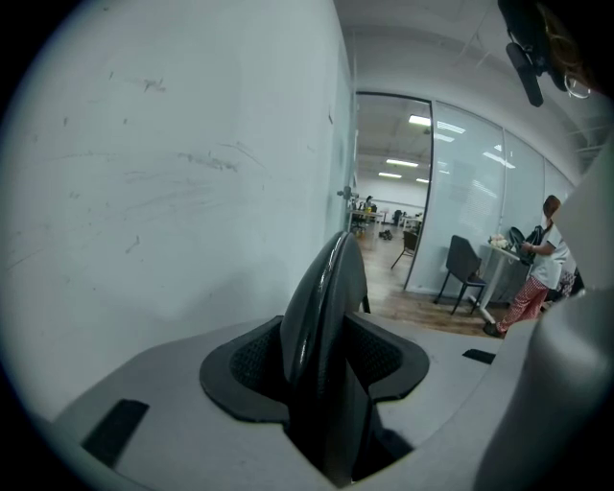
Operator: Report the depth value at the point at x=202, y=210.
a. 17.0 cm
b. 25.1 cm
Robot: a
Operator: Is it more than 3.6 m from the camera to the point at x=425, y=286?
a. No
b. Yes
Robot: a
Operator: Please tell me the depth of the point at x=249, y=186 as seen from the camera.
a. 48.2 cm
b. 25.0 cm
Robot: b
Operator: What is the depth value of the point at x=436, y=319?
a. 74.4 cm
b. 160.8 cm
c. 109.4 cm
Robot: c
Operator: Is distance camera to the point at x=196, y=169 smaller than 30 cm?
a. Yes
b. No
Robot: a
